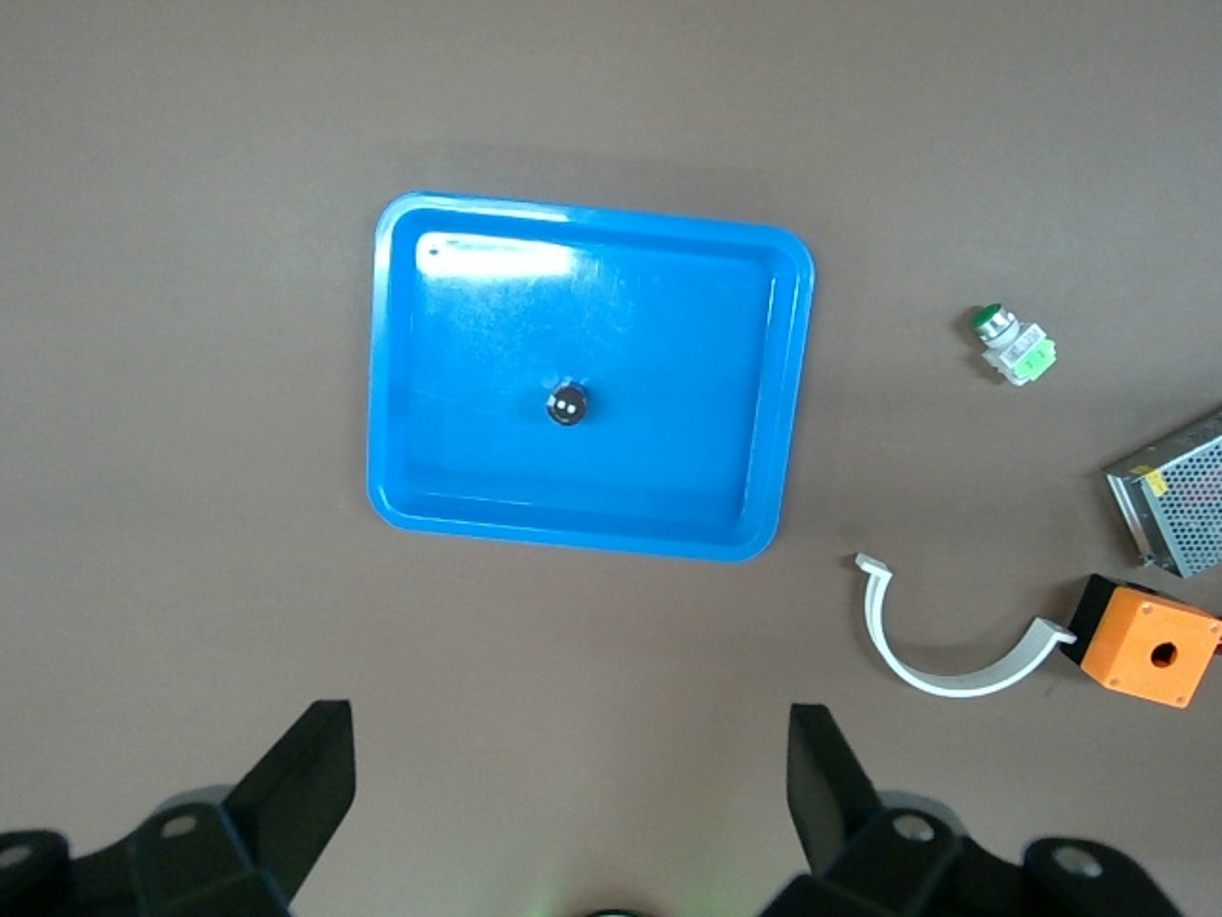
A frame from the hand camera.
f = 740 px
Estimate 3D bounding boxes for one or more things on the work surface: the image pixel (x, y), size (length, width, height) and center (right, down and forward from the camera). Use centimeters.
1. blue plastic tray: [543, 373], [33.0, 26.0, 2.9], [-2.1, -6.0, 59.0] cm

